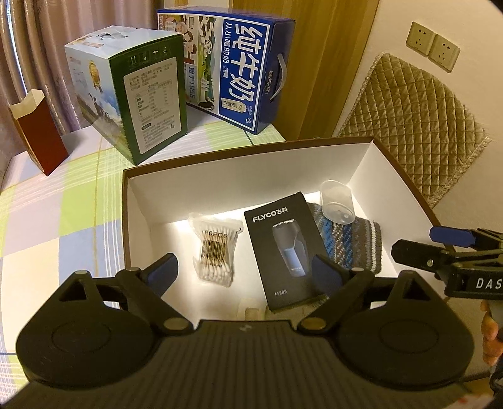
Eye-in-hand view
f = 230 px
The black shaver box seen at column 285, row 238 width (centimetres)? A rough figure will do. Don't use digits. Answer: eight centimetres
How far does the striped cloth seen at column 353, row 244 lie from the point of view of this shot (centimetres)? A rough figure will do. Don't use digits. Answer: thirty-one centimetres
Tell me how far it is between the striped cloth seen at column 353, row 244 and the black shaver box seen at column 285, row 238. I need it in centimetres. A rough figure will do. Don't use digits. Answer: twelve centimetres
